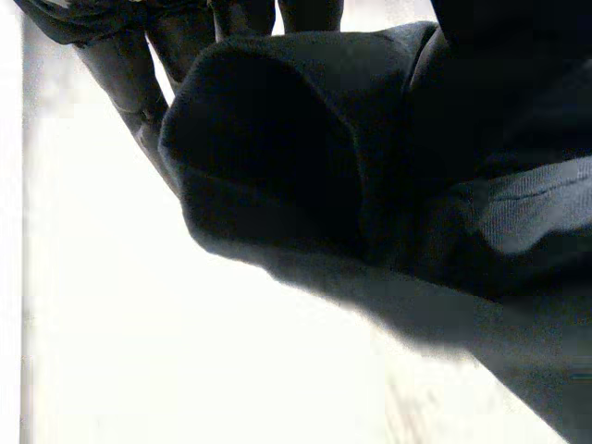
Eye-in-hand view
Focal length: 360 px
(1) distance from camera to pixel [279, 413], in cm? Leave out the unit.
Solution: 60.8
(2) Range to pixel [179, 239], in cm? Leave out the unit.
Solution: 70.1
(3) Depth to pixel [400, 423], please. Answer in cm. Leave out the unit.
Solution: 60.3
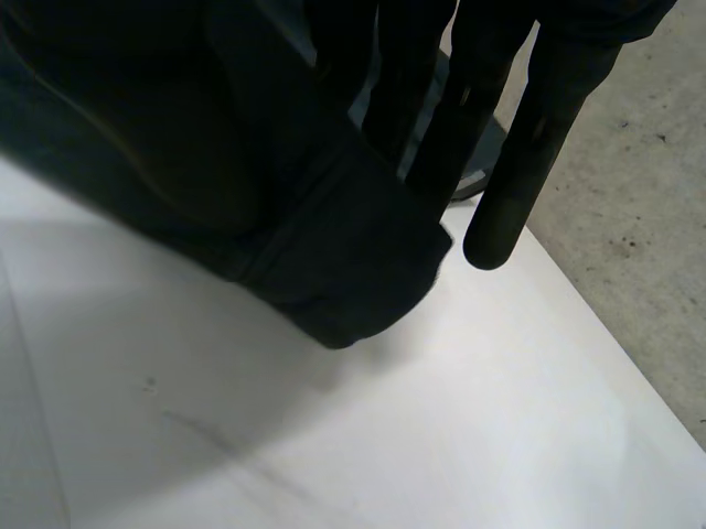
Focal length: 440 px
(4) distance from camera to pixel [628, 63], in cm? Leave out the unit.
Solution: 48.2
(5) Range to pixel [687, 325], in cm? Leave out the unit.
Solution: 45.6
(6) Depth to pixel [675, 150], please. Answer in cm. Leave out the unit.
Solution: 45.8
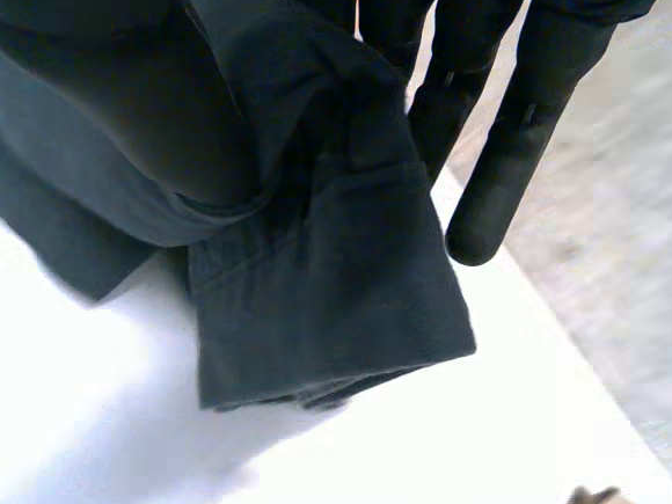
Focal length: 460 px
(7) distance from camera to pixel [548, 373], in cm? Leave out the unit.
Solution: 51.9
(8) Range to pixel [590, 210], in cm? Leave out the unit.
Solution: 57.7
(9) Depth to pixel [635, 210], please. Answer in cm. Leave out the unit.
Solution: 54.5
